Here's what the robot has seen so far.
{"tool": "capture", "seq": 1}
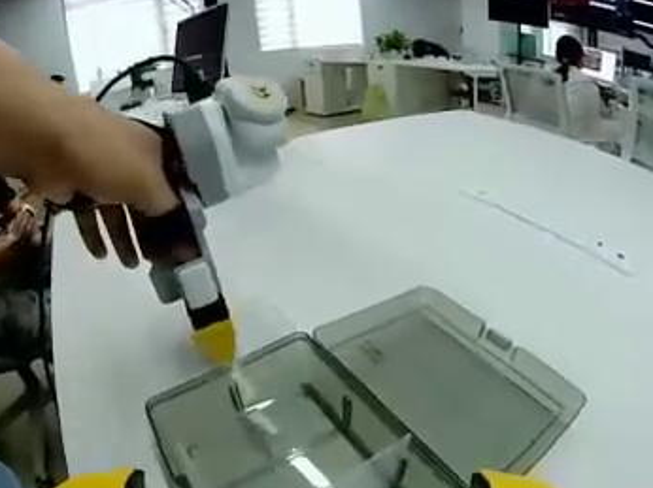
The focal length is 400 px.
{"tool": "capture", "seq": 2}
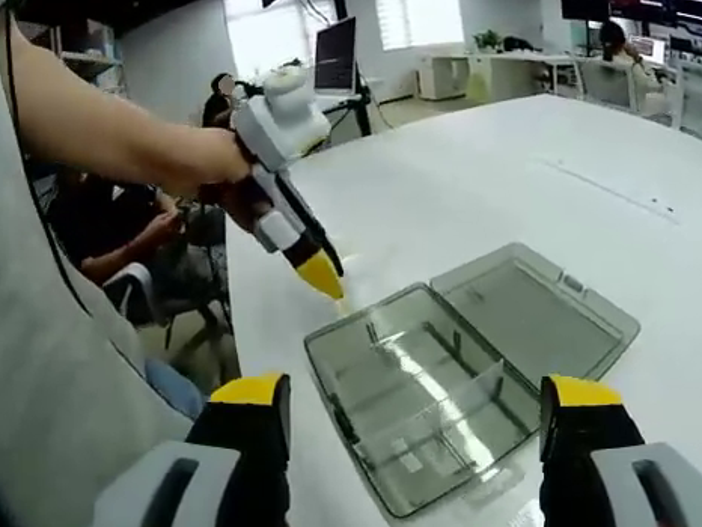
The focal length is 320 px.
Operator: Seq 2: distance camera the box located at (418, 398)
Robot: 0.236 meters.
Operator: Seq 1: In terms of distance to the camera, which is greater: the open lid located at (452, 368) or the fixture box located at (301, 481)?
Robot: The open lid.
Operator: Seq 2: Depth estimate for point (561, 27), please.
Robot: 3.396 meters.
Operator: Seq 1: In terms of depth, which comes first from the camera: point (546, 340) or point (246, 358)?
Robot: Point (246, 358).
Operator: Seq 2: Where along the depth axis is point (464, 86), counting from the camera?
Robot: 4.066 meters.
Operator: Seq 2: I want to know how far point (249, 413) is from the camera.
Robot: 0.087 meters.
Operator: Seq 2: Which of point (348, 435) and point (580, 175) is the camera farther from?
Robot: Point (580, 175).
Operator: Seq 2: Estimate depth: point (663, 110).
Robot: 1.088 meters.
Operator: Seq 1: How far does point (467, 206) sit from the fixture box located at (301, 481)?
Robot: 0.444 meters.
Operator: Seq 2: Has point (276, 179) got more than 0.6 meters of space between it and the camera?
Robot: Nope.
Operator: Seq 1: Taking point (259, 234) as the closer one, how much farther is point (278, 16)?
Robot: 3.834 meters.
